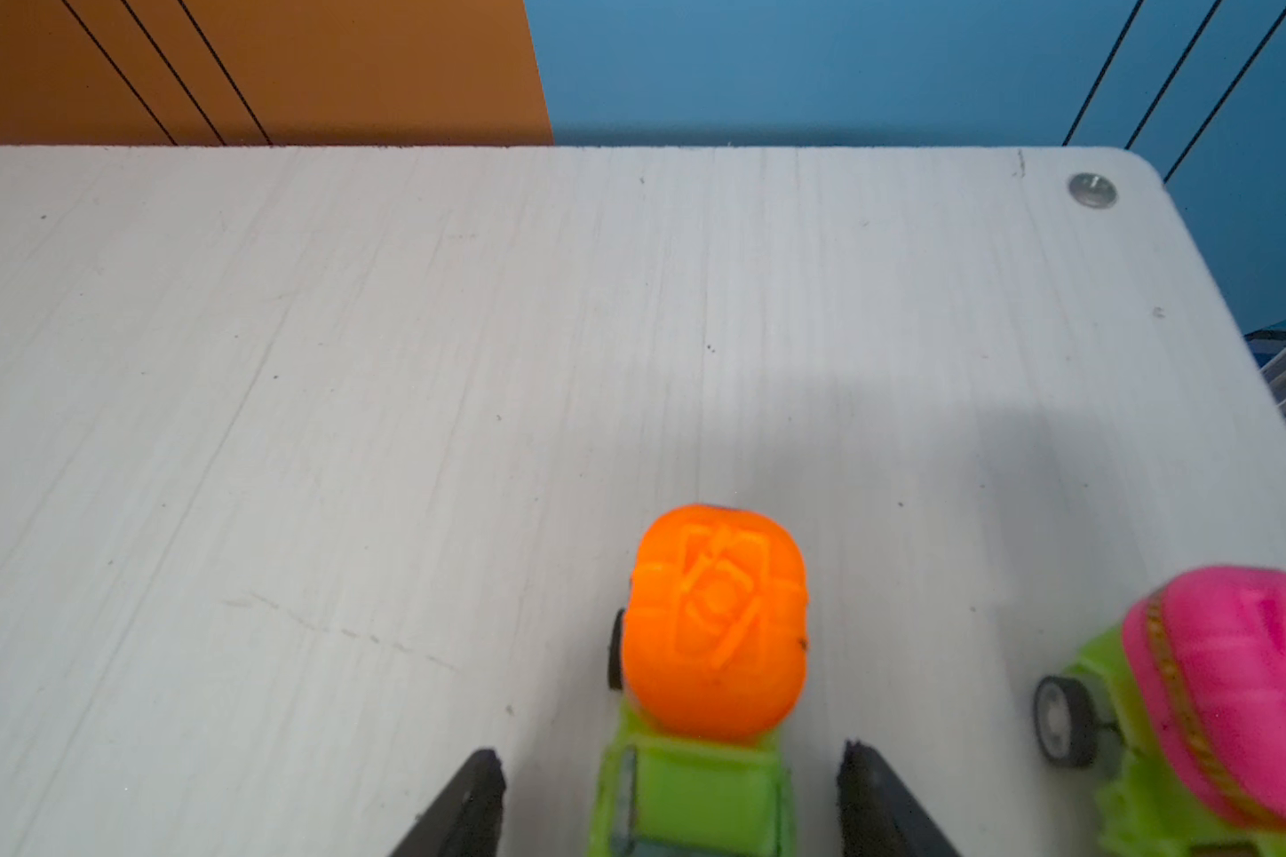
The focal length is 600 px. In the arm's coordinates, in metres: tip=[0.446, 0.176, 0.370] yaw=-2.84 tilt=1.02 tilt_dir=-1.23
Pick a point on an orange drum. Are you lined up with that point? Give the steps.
Orange drum: pixel (706, 687)
Where the gripper would land if it went straight down: (665, 778)
Offset right in the image ≈ 0.006 m
Offset up in the image ≈ 0.007 m
Image right, in the arm's axes = (cos(yaw), sin(yaw)) = (cos(-2.84), sin(-2.84)) = (-0.955, -0.297)
Image up, in the arm's axes = (-sin(yaw), cos(yaw)) = (0.297, -0.955)
Move = offset right · image right + offset up · image up = 0.006 · (-0.955, -0.297) + 0.007 · (0.297, -0.955) = (-0.004, -0.008) m
Target = tip + move = (0.446, 0.176) + (-0.004, -0.008) = (0.442, 0.168) m
Distance to move = √((-0.004)² + (-0.008)²) = 0.009 m
Lined up (within 0.02 m)? 0.009 < 0.02, so yes
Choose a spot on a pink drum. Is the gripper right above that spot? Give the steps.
Pink drum: pixel (1261, 752)
Where the gripper would land if it went straight down: (665, 778)
Offset right in the image ≈ 0.070 m
Offset up in the image ≈ -0.001 m
Image right, in the arm's axes = (cos(yaw), sin(yaw)) = (cos(-2.84), sin(-2.84)) = (-0.955, -0.297)
Image up, in the arm's axes = (-sin(yaw), cos(yaw)) = (0.297, -0.955)
Move = offset right · image right + offset up · image up = 0.070 · (-0.955, -0.297) + (-0.001) · (0.297, -0.955) = (-0.067, -0.020) m
Target = tip + move = (0.446, 0.176) + (-0.067, -0.020) = (0.379, 0.156) m
Distance to move = √((-0.067)² + (-0.020)²) = 0.070 m
Lined up (within 0.02 m)? 0.070 ≥ 0.02, so no
